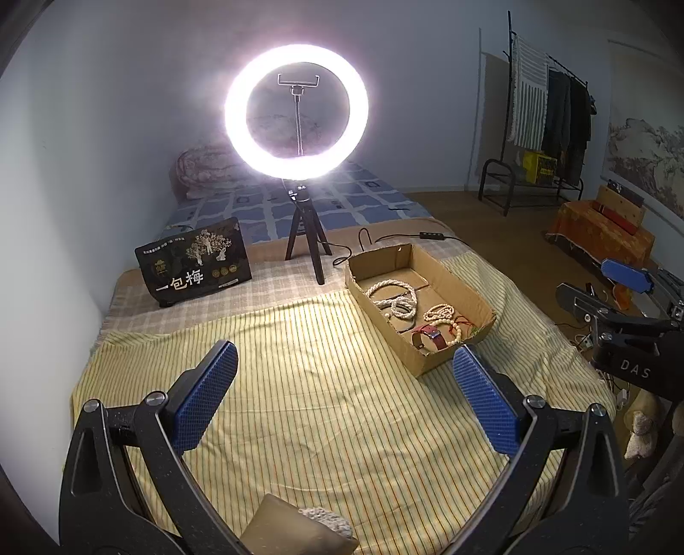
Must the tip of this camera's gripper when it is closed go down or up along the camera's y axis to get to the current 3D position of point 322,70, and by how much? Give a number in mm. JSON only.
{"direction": "up", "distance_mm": 385}

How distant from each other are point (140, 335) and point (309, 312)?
353mm

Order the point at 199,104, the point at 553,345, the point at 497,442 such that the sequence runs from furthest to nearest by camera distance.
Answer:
the point at 199,104 → the point at 553,345 → the point at 497,442

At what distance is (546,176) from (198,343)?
256.9cm

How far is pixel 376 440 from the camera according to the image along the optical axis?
28.4 cm

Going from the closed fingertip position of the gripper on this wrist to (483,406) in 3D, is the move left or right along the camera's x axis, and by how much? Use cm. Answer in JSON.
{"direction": "right", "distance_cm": 5.3}

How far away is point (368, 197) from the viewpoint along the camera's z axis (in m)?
1.020

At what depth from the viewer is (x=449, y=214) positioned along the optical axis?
168.4 cm

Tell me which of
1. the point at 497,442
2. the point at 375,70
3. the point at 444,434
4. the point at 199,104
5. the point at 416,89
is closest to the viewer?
the point at 497,442

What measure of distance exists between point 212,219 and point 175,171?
1.555ft

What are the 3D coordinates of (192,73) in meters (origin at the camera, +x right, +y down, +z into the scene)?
(-0.858, -1.125, 1.004)

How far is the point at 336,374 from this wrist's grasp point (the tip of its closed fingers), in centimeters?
26.7

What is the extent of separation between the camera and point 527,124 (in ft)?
4.666

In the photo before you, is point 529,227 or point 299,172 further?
point 529,227

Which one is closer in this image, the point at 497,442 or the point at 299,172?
the point at 497,442

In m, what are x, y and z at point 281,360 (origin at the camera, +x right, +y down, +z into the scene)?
(-0.096, 0.144, 0.390)

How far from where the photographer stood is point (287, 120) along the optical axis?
3.349 feet

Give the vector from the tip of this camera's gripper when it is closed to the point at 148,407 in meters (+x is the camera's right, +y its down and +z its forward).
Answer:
(-0.061, 0.009, -0.073)

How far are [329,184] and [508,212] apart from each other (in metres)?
1.485

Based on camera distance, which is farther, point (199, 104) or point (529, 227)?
point (529, 227)

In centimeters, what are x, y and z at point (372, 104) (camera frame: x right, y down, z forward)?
(20.8, -113.5, 154.6)

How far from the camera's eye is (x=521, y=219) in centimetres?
165.9

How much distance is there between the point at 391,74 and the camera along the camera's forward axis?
1.428m

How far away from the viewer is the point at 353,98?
409 mm

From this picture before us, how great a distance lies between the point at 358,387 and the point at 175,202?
3.854ft

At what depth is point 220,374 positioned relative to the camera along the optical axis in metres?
0.094

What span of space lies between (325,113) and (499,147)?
2272 millimetres
